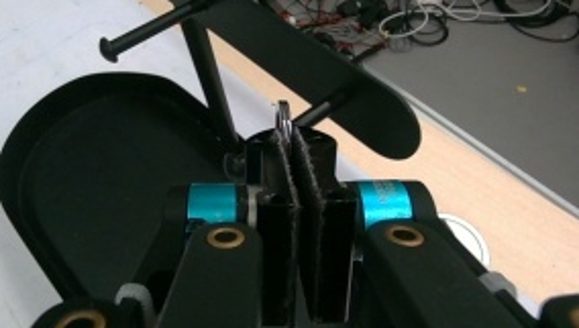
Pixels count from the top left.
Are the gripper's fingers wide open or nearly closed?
Nearly closed

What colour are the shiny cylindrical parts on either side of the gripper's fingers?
Bright blue, or teal

which one closer to camera, point [41, 208] or the rack at [257, 19]?
the rack at [257, 19]

distance point [200, 316] and the rack at [257, 19]
No need to be exact.
0.11 m

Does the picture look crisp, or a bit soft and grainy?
A bit soft and grainy

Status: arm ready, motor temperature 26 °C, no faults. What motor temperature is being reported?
26 °C

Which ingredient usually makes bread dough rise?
Yeast

